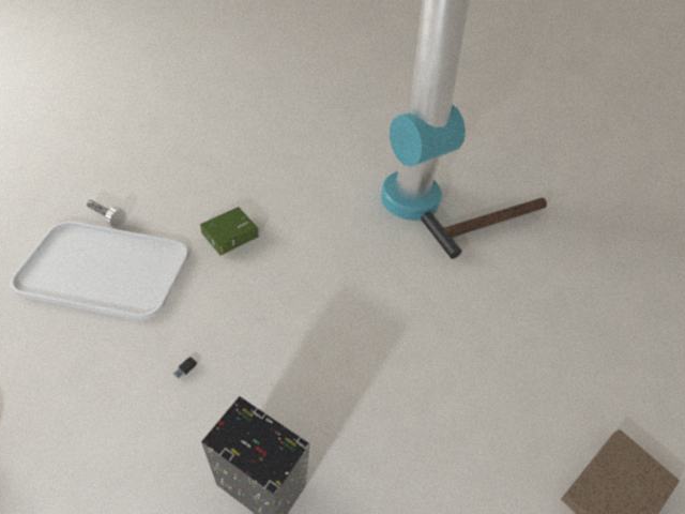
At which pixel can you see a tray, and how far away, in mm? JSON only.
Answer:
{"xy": [101, 270], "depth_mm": 862}

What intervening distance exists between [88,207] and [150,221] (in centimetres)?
11.7

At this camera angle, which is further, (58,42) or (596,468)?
(58,42)

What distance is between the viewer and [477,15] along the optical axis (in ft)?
5.631

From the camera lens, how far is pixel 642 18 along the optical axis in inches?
72.01

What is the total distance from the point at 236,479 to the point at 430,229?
1.978 feet

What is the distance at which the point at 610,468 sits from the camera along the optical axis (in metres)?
0.694

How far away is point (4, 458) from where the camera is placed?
653 mm

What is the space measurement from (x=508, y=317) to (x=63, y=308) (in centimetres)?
76.1

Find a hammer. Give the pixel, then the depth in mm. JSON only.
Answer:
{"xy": [475, 224], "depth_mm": 993}

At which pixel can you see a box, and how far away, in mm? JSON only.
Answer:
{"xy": [257, 459], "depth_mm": 526}

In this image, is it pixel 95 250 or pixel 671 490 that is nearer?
pixel 671 490

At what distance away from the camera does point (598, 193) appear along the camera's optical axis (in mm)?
1130

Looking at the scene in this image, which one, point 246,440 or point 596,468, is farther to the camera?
point 596,468

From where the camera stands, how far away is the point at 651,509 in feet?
2.173

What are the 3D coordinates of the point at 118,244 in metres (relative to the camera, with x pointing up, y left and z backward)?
(0.023, 0.413, -0.903)

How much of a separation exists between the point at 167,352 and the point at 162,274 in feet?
0.519

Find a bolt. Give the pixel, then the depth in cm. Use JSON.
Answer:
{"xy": [111, 215], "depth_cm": 90.6}

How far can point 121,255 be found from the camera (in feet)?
2.913

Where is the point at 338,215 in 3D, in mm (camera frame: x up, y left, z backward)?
(85, 8, -1007)

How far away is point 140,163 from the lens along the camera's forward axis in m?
1.059
